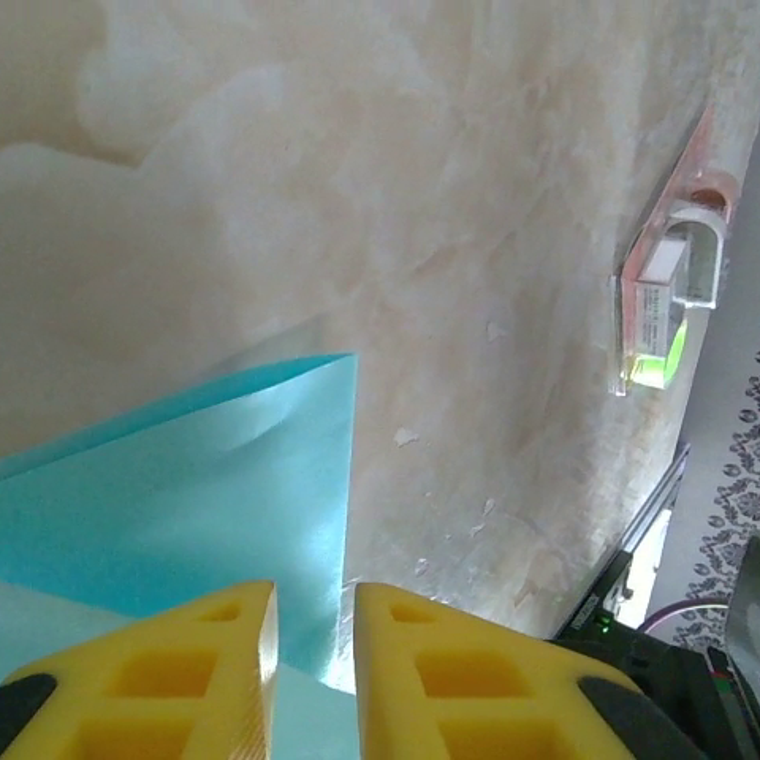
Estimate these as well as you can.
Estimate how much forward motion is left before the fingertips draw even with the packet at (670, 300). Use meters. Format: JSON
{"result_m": 0.216}
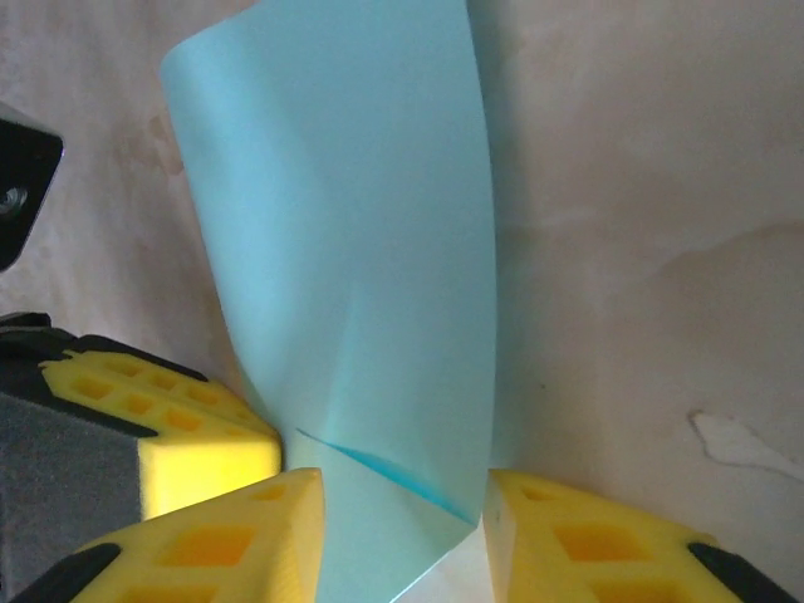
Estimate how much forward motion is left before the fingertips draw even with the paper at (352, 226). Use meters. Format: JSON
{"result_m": 0.034}
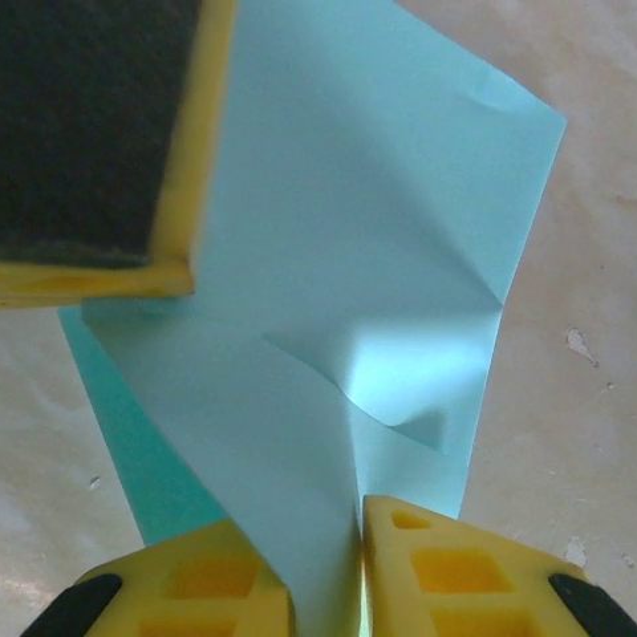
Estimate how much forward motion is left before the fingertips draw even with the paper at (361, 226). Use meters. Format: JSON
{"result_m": 0.057}
